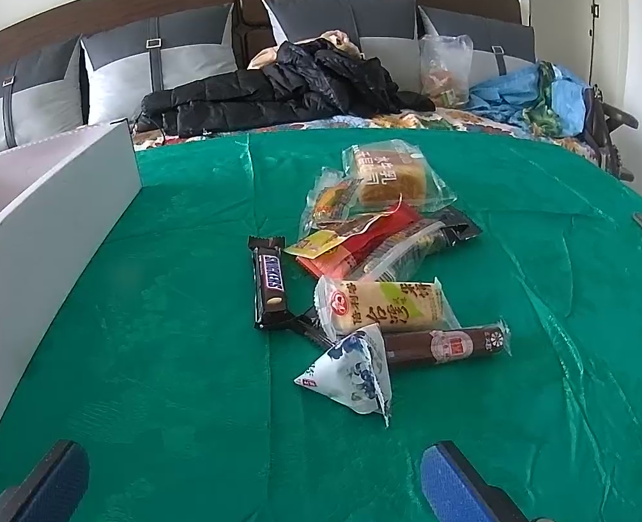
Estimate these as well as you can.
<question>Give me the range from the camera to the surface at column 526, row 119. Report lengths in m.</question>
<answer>1.208 m</answer>
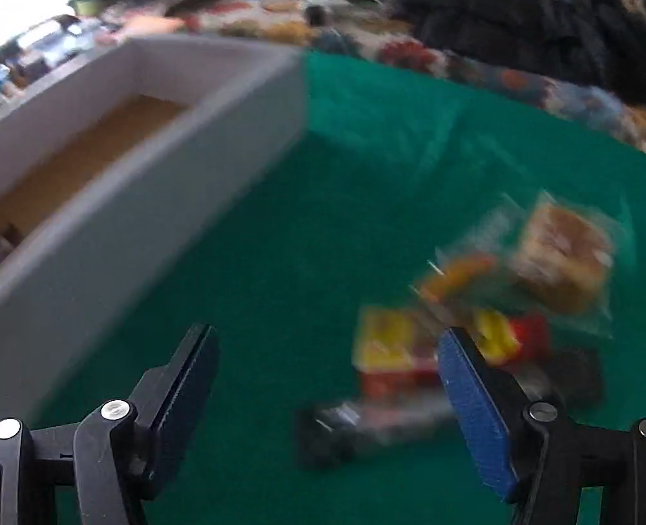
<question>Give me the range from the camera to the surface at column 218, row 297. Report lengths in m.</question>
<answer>0.298 m</answer>
